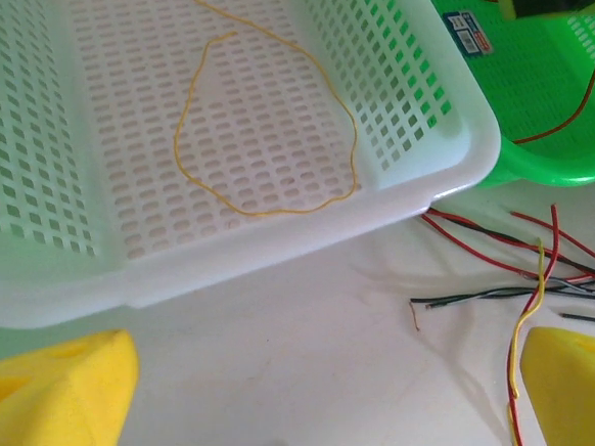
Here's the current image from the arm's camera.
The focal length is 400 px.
Relative to the end effector, the green basket at (534, 78) falls on the right.
To line up with the white basket at (102, 228), the gripper must shift left.
